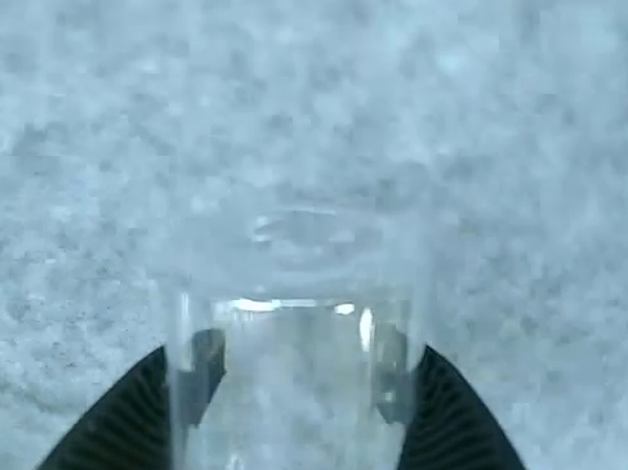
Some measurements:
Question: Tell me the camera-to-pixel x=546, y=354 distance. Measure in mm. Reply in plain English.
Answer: Close to 152 millimetres.

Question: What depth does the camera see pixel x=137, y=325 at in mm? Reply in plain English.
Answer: Roughly 143 millimetres.

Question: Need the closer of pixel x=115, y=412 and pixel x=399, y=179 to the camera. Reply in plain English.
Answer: Pixel x=115, y=412 is nearer the lens.

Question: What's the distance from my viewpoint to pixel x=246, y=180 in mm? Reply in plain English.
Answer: It's 122 millimetres away.

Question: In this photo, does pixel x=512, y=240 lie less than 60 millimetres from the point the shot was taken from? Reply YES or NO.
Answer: NO

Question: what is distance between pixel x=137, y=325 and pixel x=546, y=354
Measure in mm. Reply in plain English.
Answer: Around 104 millimetres, point to point.

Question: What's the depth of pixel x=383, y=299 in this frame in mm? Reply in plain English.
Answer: I'd estimate 129 millimetres.

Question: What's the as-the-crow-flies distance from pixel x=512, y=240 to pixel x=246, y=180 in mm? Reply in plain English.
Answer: My estimate is 61 millimetres.

